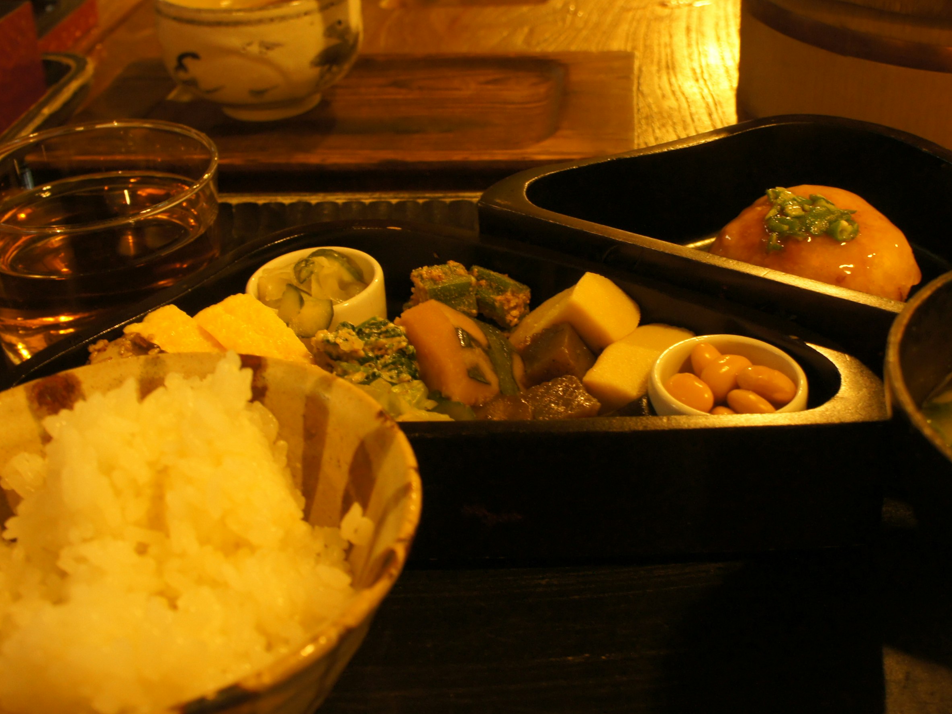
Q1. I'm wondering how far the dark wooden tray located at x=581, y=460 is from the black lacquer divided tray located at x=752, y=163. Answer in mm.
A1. 178

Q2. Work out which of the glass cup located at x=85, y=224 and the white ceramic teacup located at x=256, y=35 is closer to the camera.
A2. glass cup

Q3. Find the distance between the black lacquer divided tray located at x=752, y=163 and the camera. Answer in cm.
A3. 47.2

